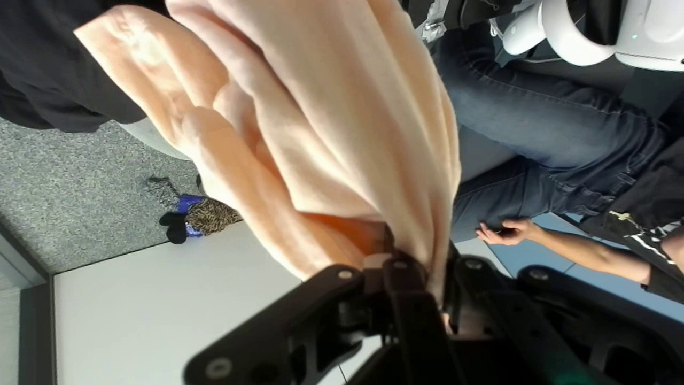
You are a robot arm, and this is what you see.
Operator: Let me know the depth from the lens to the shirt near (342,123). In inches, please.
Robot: The shirt near (342,123) sits about 5.3 inches away.
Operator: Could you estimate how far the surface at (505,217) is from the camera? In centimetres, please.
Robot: It's about 102.3 centimetres away.
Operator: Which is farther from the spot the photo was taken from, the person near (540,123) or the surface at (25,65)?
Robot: The person near (540,123) is the farther one.
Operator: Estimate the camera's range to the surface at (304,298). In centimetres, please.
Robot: Roughly 10.8 centimetres from the viewpoint.
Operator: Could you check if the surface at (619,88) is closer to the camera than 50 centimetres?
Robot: no
